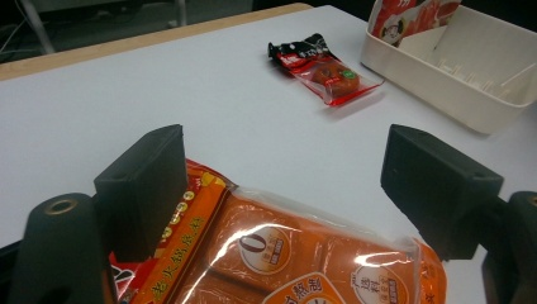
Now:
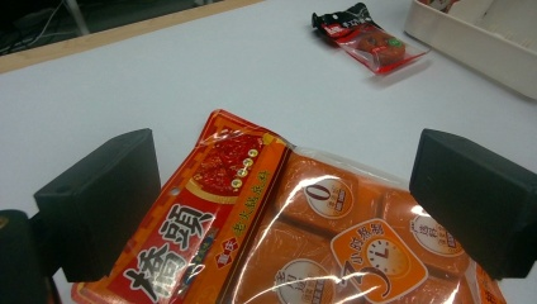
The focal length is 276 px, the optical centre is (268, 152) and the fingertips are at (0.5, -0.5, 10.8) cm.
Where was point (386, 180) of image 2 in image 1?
[332, 224]
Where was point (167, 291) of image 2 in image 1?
out of view
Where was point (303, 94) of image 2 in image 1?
[252, 127]
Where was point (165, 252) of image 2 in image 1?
out of view
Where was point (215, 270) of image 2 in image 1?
out of view
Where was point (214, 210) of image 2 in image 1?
[135, 267]
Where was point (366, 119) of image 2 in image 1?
[317, 154]
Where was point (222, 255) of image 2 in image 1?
out of view
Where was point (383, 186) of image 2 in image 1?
[326, 233]
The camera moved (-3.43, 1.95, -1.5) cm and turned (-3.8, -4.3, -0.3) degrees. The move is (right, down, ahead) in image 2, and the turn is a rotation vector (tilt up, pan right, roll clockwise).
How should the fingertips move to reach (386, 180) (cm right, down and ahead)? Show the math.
Match in image 1: (332, 224)
Lens distortion: small
With the camera's turn undone = (332, 224) rotated by (3.8, 4.3, 0.3) degrees = (353, 206)
Shift in x = 353 − 386 = -33 px
Pixels from centre = 353 − 268 = 85 px
Depth = (focal length × move right − pixels from centre × move ahead) / shift = (276 × (-3.43) − 85 × (-1.5)) / (-33) = (-946.68 − (-127.5)) / (-33) = -819.18 / (-33) = 24.8 cm
Right of the camera = (x − centre x) × depth / focal length = (386 − 268) × 24.8 / 276 = 10.6 cm
Down from the camera = (y − centre y) × depth / focal length = (180 − 152) × 24.8 / 276 = 2.5 cm
Offset = (right, down, depth) − fingertips = (10.6, 2.5, 24.8) − (0.5, -0.5, 10.8) = (10.1, 3.0, 14.0) cm
Would the fingertips close on that exact spot? no
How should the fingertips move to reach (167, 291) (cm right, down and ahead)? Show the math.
Match in image 1: out of view, so can't triangulate
Depth by eye ≈ 16.6 cm
Right of the camera = (x − centre x) × depth / focal length = (167 − 268) × 16.6 / 276 = -6.1 cm
Down from the camera = (y − centre y) × depth / focal length = (291 − 152) × 16.6 / 276 = 8.4 cm
Offset = (right, down, depth) − fingertips = (-6.1, 8.4, 16.6) − (0.5, -0.5, 10.8) = (-6.6, 8.9, 5.8) cm
Would the fingertips close on that exact spot? no
